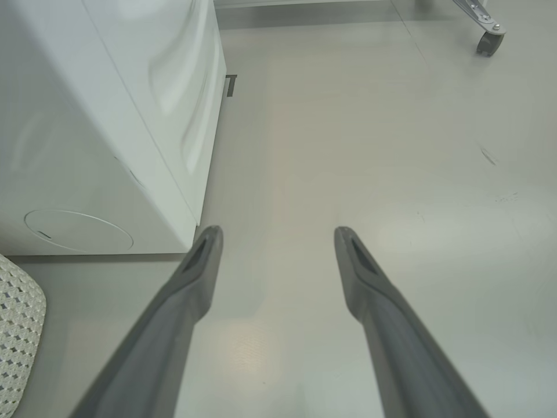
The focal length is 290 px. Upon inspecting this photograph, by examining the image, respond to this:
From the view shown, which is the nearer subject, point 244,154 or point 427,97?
point 244,154

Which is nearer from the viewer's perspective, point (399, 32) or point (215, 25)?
point (215, 25)

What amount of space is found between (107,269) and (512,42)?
993mm

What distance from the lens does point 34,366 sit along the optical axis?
0.975 feet

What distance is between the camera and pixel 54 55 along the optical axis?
15.7cm

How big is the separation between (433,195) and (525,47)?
566 millimetres

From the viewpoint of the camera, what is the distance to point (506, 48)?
2.271 ft

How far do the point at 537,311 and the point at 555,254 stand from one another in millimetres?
95

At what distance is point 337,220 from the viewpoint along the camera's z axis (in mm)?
414

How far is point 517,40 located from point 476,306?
2.419 feet

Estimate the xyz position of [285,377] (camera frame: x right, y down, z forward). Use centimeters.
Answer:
(0.7, 17.9, 28.9)

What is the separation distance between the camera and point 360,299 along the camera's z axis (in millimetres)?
85

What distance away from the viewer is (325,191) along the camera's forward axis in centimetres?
44.8

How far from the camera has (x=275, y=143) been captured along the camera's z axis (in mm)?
523

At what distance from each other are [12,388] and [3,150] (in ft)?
0.808

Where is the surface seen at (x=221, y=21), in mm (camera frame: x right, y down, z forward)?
(-170, -555, 868)

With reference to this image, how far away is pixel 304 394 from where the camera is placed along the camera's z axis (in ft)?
0.915

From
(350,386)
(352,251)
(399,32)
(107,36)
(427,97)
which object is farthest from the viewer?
(399,32)

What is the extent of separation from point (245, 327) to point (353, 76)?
0.572m

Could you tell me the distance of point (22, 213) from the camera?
0.887 feet

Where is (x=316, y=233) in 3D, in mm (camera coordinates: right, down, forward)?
(52, 35, 402)

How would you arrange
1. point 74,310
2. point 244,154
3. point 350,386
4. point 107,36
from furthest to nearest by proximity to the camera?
1. point 244,154
2. point 74,310
3. point 350,386
4. point 107,36
